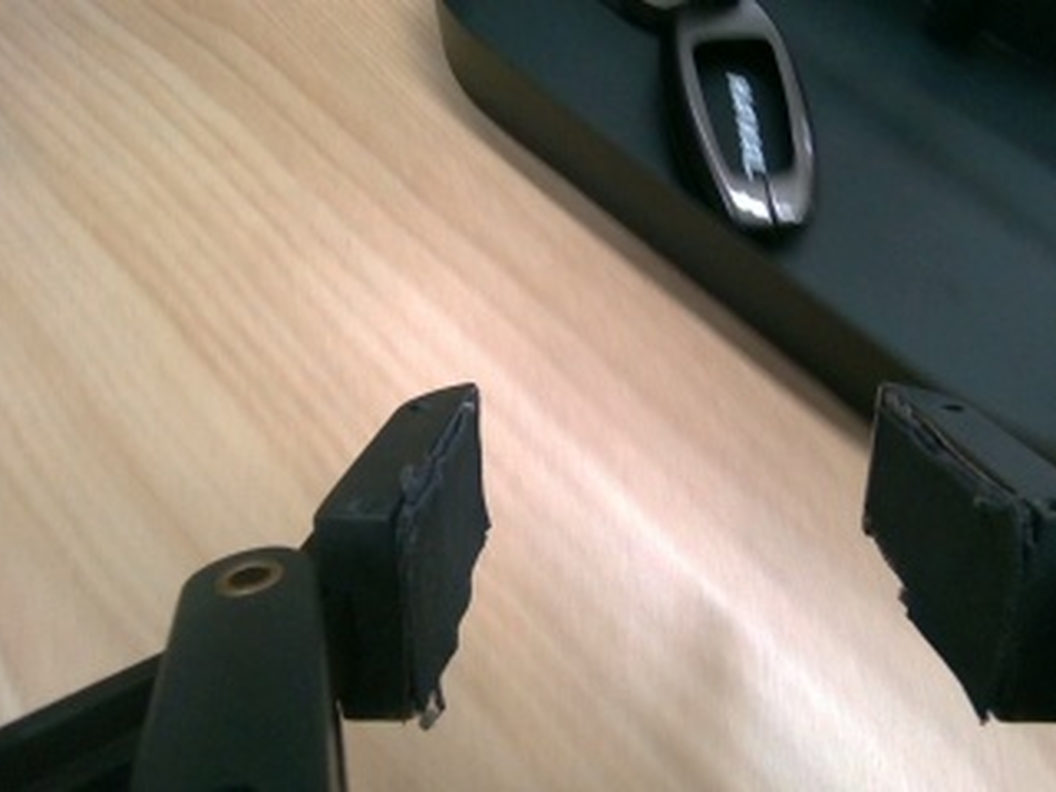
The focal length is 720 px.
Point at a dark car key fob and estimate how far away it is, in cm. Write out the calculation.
Position in the image: (740, 123)
Edges: (671, 123), (802, 110)
Size in the image = sqrt((802 - 671)^2 + (123 - 110)^2) = 132 px
Physical size: about 3.9 cm
Distance = focal length * physical size / size in the image = 720 * 3.9 / 132 = 21.3 cm
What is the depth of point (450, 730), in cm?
14.9
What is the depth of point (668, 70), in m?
0.221
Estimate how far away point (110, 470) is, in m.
0.171
